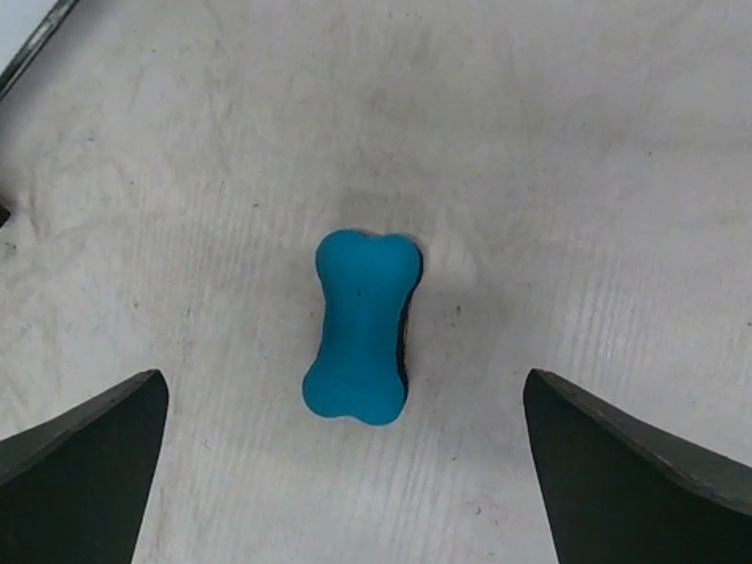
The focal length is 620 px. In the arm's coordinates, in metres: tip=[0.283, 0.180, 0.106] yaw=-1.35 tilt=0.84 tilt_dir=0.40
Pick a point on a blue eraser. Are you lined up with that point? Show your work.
Blue eraser: pixel (369, 275)
Where the gripper would land if lowered straight down: (390, 350)
Gap right in the image ~ -0.007 m
Gap up in the image ~ 0.027 m
Image right, in the arm's axes = (cos(yaw), sin(yaw)) = (cos(-1.35), sin(-1.35)) = (0.219, -0.976)
Image up, in the arm's axes = (-sin(yaw), cos(yaw)) = (0.976, 0.219)
Move = gap right * image right + gap up * image up = -0.007 * (0.219, -0.976) + 0.027 * (0.976, 0.219) = (0.025, 0.013) m
New position = tip + move = (0.283, 0.180) + (0.025, 0.013) = (0.308, 0.193) m
Length of the move = sqrt(0.025**2 + 0.013**2) = 0.028 m
Lined up (within 0.02 m)? 0.028 >= 0.02, so no
